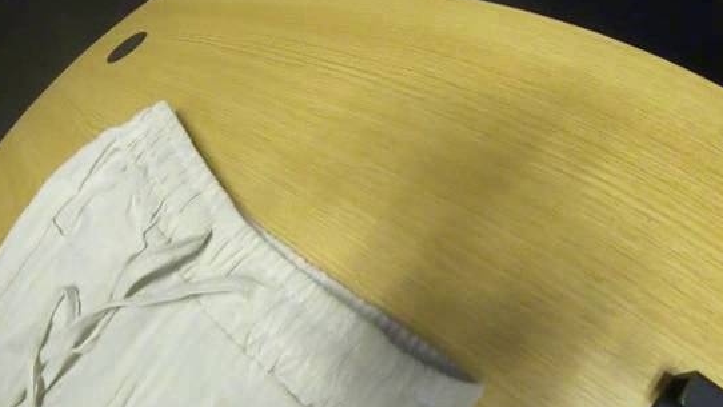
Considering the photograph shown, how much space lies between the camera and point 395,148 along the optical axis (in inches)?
8.32

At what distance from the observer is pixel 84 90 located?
0.379 meters

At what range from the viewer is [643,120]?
0.628ft

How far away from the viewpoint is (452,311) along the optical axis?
156mm

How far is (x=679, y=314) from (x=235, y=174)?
0.748ft

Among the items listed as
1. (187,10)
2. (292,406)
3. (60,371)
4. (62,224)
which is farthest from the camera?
(187,10)

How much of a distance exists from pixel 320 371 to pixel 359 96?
0.170 m

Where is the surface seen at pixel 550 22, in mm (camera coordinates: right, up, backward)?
(128, 154, -259)

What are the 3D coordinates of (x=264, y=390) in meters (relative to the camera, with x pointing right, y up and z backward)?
(-0.038, -0.080, -0.147)

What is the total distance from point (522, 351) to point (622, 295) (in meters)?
0.050

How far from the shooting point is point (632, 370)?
0.410 ft

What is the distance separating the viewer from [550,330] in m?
0.143

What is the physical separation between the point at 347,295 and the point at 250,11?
33.8cm

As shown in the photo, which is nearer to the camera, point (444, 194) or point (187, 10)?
point (444, 194)

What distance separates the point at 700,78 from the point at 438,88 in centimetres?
18.0

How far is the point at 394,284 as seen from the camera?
0.552 feet

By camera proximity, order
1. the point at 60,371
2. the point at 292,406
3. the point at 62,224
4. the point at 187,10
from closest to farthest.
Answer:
the point at 292,406, the point at 60,371, the point at 62,224, the point at 187,10

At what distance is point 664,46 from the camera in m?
0.233

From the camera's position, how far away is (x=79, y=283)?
211mm

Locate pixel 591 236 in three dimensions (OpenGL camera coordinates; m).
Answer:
(0.096, -0.012, -0.161)

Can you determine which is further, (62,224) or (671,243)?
(62,224)

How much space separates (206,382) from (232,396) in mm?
15
